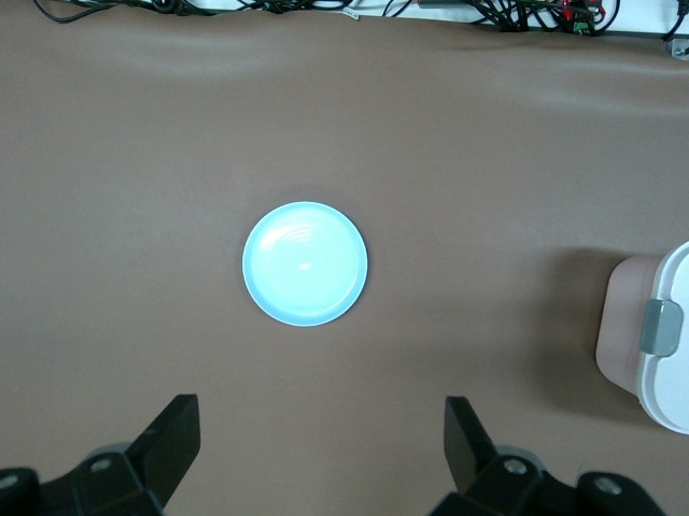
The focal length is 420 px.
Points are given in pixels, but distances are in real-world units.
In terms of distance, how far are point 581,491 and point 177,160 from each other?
0.659 m

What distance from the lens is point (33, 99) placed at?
635mm

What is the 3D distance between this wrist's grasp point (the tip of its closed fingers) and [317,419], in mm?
508

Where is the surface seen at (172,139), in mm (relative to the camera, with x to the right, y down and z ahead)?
(-268, -189, 635)

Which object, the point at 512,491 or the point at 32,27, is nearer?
the point at 512,491

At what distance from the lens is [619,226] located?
2.089ft

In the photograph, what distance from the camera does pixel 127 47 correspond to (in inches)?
24.97

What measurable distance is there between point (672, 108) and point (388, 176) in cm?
45.0

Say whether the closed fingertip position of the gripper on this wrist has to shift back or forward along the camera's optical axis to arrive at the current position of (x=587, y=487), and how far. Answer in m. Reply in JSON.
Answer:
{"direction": "back", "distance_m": 0.068}

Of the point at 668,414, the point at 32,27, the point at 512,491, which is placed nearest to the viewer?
the point at 512,491

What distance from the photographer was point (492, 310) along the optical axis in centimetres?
63.8

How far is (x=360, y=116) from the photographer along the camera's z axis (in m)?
0.635

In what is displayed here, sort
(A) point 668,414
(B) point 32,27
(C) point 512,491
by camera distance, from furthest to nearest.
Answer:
(B) point 32,27
(A) point 668,414
(C) point 512,491

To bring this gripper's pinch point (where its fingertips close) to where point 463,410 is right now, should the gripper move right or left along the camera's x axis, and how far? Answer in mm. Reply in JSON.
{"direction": "right", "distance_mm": 48}

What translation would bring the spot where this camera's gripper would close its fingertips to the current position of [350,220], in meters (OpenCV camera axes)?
(0.014, -0.125, 0.460)

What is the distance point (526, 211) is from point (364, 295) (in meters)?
0.280

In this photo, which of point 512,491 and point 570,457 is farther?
point 570,457

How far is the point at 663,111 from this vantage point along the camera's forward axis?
636 millimetres

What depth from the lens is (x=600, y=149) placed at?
0.636m

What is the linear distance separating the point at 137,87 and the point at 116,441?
547mm

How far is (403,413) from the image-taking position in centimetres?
63.9

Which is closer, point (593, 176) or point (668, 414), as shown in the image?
point (668, 414)

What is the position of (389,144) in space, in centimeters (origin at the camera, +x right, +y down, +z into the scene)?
(6.3, -18.0, 63.5)

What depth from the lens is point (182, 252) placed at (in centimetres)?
63.6

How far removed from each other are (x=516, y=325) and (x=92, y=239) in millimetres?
665

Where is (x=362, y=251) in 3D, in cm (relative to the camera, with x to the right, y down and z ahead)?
(2.1, -1.7, 62.1)

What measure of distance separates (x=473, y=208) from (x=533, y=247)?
0.364ft
